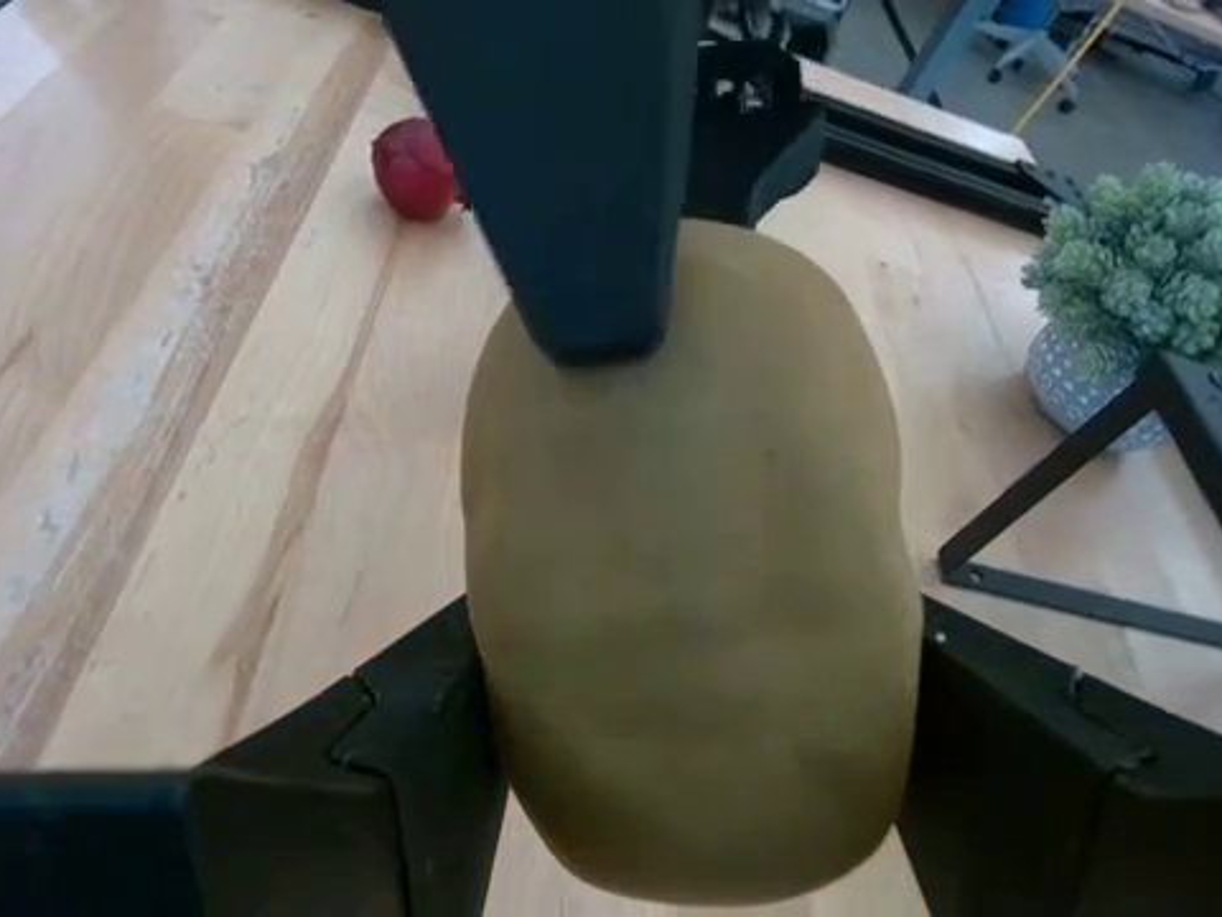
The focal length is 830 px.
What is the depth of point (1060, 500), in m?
0.449
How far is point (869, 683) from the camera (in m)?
0.075
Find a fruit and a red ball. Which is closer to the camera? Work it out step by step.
Fruit: at (693, 587), depth ≈ 7.4 cm
Red ball: at (418, 187), depth ≈ 40.7 cm
Comparison: 7.4 < 40.7
Closer: fruit
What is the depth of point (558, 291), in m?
0.075
